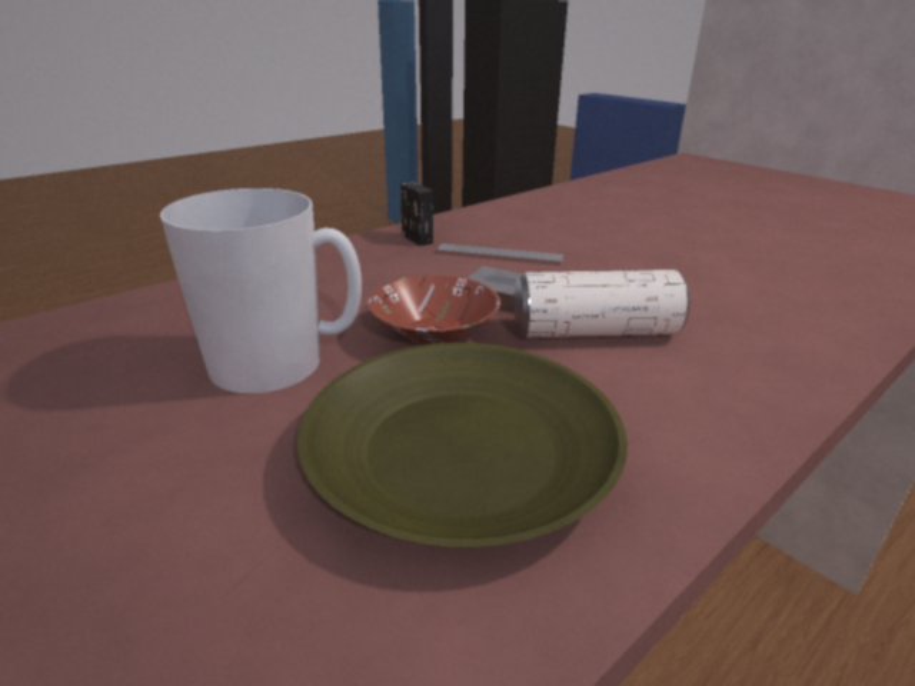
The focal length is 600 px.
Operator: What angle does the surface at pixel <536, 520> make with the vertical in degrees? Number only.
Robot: 57
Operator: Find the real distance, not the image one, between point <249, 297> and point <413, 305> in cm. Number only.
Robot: 17
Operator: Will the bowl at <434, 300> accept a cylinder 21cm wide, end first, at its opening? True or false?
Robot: false
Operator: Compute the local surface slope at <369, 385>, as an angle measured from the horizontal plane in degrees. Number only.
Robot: 31
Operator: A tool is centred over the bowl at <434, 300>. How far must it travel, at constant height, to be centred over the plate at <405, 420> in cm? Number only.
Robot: 16
